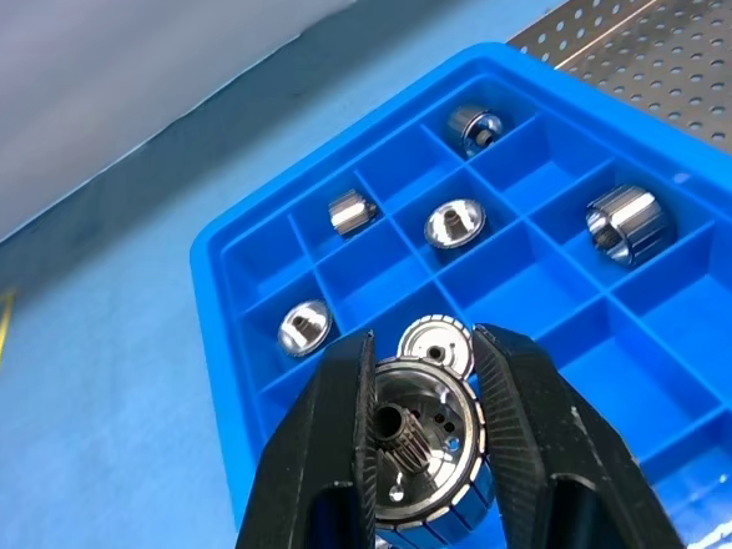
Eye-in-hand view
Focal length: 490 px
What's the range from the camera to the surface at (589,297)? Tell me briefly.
0.213 m or so.
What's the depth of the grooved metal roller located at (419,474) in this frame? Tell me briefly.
Approximately 0.090 m.
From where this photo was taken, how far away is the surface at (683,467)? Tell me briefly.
0.171 m from the camera.
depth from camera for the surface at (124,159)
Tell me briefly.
I'd estimate 0.561 m.
